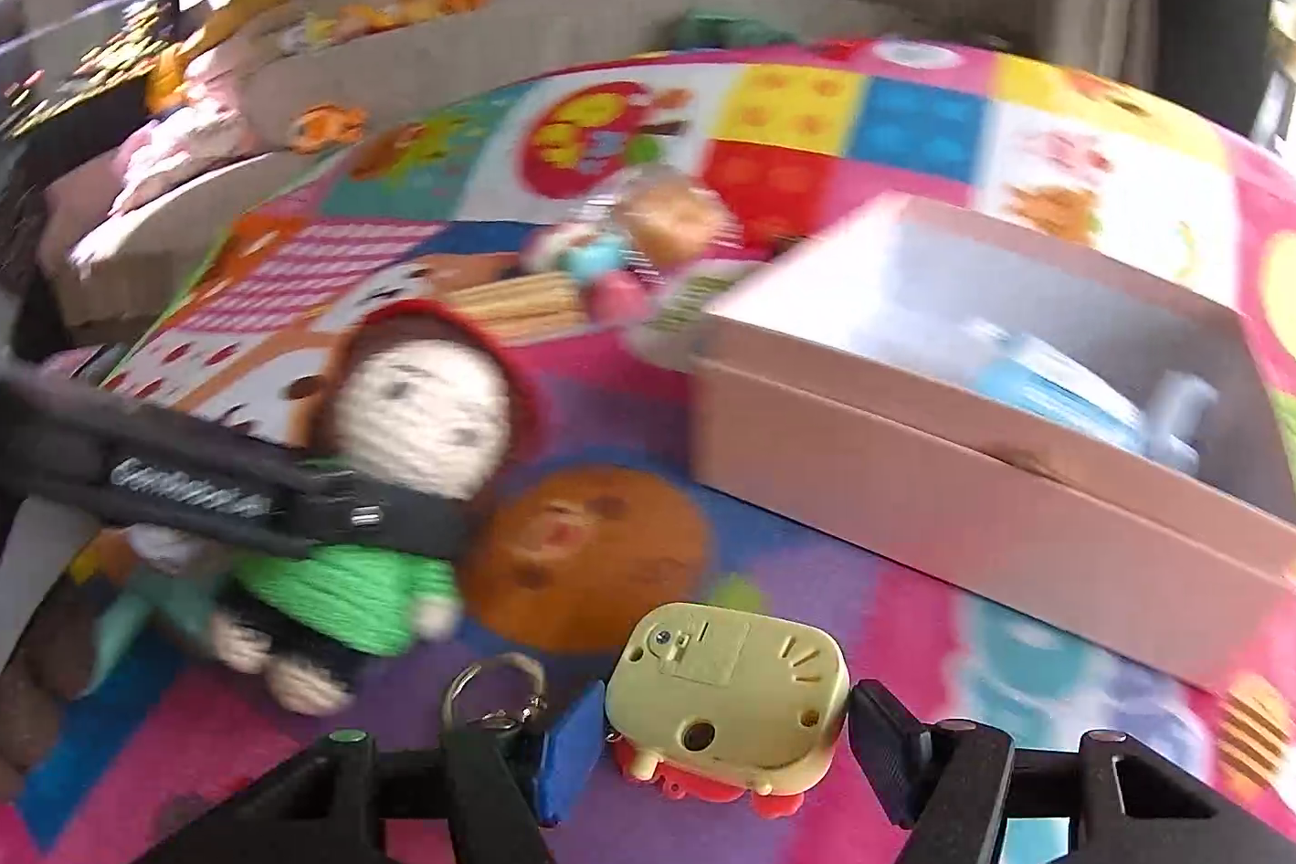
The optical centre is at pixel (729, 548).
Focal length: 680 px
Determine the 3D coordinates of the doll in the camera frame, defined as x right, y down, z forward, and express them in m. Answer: (-0.087, -0.034, 0.175)
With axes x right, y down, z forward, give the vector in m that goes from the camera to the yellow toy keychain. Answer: (0.001, 0.031, 0.131)
